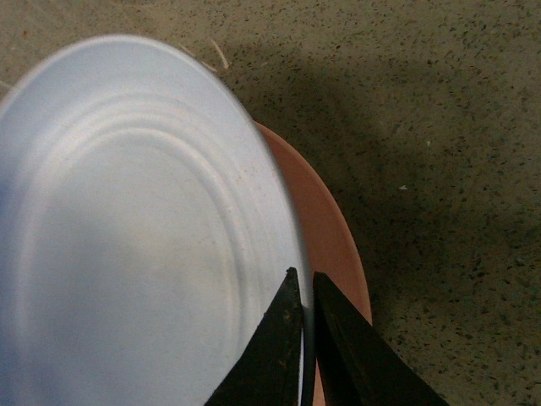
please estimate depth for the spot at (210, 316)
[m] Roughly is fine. Close to 0.13 meters.
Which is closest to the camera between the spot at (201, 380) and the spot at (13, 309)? The spot at (201, 380) is nearer the lens.
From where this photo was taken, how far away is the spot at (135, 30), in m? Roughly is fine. I'd say 0.26 meters.
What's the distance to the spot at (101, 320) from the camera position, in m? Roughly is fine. Roughly 0.15 meters.
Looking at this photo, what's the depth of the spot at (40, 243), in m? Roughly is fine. I'd say 0.18 meters.
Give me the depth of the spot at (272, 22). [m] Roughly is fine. Its depth is about 0.21 meters.
